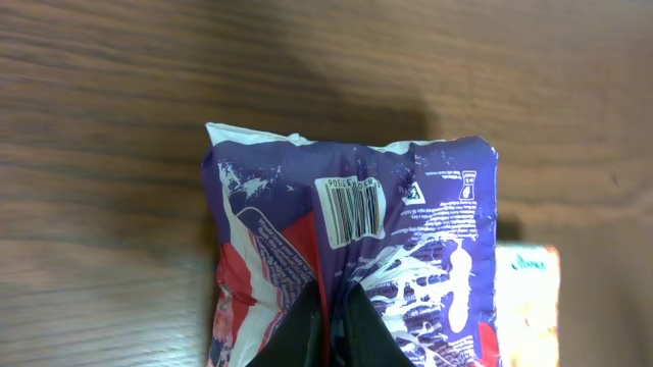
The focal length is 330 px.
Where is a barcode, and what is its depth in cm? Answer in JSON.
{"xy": [352, 199], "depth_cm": 9.4}
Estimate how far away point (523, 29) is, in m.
0.239
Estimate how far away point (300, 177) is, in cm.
9.9
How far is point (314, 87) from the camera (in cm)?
17.3
